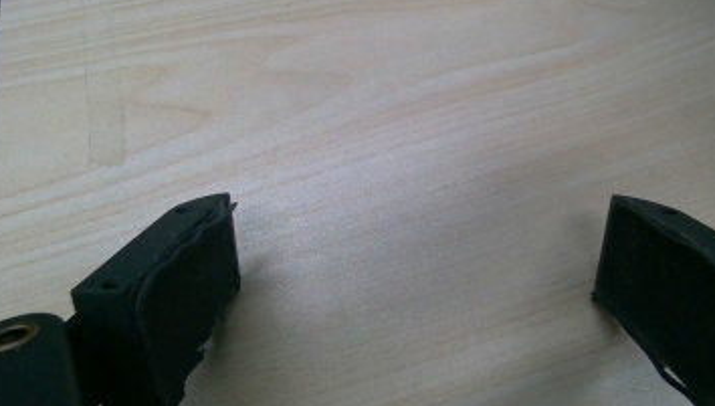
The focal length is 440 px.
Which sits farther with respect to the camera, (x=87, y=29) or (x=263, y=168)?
(x=87, y=29)

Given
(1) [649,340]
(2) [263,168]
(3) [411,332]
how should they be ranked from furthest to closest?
(2) [263,168] → (3) [411,332] → (1) [649,340]

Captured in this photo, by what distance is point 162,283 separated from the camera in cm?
6.5

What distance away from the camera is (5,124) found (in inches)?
5.00

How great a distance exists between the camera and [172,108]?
5.04 inches

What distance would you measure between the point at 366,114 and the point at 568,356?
8.0cm

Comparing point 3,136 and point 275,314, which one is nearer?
point 275,314

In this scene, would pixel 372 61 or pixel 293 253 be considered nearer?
pixel 293 253

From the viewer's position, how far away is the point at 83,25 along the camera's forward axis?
5.69 inches

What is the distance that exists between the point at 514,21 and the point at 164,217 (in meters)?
0.122

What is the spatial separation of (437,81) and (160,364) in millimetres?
102

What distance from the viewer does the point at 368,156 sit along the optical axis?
119mm

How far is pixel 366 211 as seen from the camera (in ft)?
0.364

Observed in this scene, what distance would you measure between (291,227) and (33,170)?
7.1 centimetres

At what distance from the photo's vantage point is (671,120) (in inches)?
4.76

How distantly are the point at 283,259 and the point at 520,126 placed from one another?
7.4 cm

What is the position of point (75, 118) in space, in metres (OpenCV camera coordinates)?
(-0.079, -0.024, 0.127)

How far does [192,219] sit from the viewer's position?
0.079 meters

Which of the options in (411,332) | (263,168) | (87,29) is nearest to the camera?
(411,332)

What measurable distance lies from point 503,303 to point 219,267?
0.205 feet

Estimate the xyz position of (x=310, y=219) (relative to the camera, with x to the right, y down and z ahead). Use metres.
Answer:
(-0.012, 0.004, 0.111)

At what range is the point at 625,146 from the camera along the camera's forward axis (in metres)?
0.117

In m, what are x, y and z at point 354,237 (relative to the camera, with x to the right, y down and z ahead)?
(-0.001, 0.008, 0.108)
